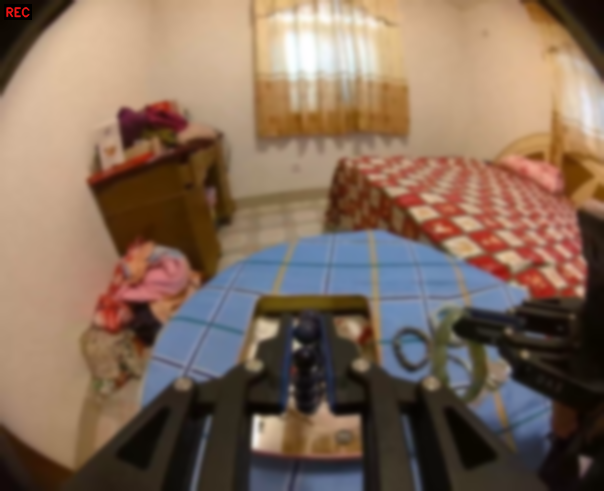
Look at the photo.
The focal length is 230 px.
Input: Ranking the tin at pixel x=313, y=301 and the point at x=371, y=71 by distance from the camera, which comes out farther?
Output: The point at x=371, y=71
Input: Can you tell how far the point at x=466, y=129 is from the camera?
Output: 1.89 m
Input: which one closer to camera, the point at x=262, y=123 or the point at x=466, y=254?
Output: The point at x=466, y=254
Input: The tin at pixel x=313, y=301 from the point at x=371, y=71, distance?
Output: 2.27 m
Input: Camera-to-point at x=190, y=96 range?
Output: 1.51 m
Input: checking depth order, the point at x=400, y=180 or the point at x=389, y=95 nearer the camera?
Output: The point at x=400, y=180
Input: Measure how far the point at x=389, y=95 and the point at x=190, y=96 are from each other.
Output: 1.84 m
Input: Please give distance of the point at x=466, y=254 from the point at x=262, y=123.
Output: 1.94 m
